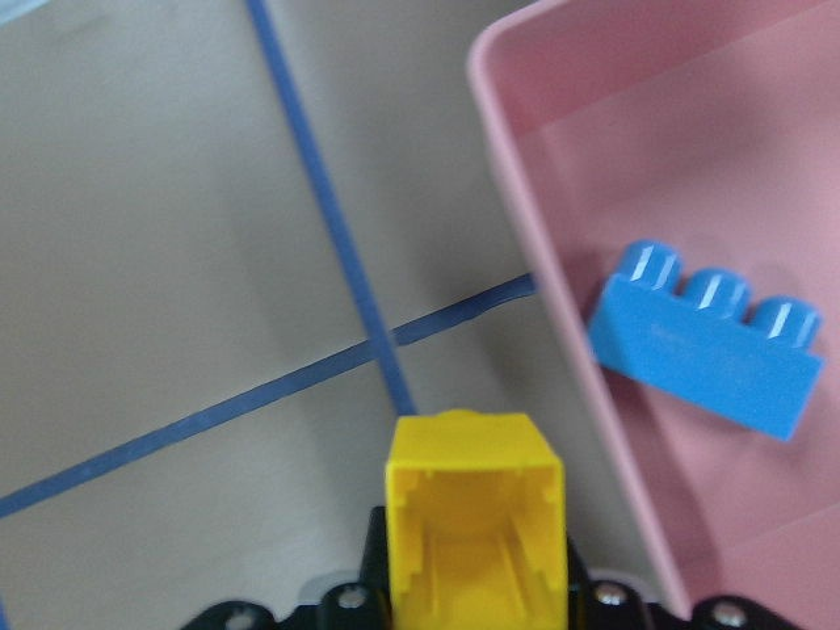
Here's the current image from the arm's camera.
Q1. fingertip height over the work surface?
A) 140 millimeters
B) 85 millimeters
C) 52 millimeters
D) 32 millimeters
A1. A

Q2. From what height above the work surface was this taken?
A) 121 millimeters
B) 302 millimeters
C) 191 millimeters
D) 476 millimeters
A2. B

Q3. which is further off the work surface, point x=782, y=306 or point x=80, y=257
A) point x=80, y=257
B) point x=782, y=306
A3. B

